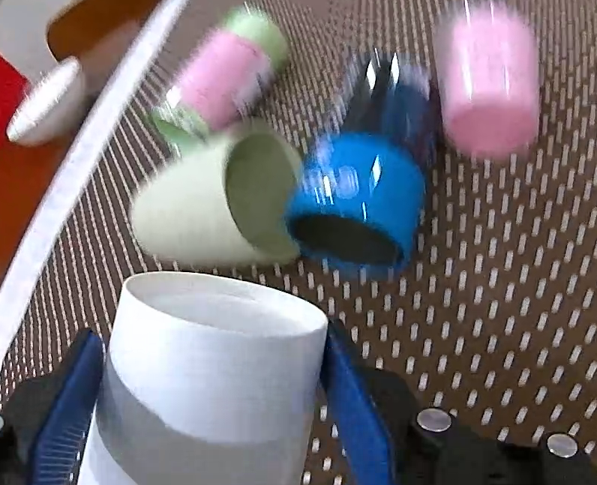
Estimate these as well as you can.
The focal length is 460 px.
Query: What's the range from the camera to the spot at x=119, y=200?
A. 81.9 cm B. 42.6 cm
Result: B
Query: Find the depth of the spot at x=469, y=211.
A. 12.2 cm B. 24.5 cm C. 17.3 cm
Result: B
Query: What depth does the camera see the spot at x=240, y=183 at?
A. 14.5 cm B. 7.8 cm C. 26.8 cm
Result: C
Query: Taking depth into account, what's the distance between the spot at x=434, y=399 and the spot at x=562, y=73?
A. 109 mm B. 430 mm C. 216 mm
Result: C
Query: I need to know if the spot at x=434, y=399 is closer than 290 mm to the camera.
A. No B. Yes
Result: B
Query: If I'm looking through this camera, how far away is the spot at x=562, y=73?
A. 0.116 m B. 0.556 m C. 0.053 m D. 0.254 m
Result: D
